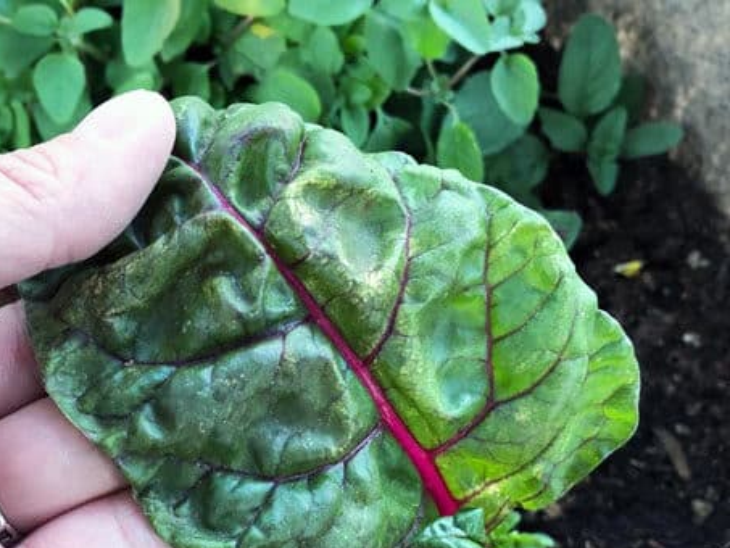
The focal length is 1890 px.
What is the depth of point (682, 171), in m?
0.447
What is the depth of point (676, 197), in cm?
44.7
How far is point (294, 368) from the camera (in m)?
0.304
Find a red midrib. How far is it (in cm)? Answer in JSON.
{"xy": [352, 361], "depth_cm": 31.1}
